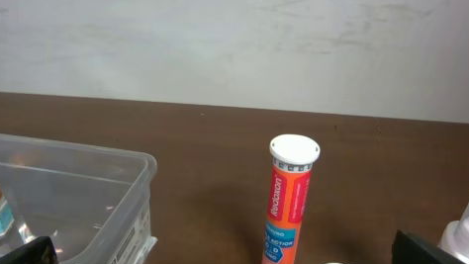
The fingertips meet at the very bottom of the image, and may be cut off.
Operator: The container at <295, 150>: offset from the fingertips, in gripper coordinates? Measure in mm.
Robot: right 56 mm; down 29 mm; forward 124 mm
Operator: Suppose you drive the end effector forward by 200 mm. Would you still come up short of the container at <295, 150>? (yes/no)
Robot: no
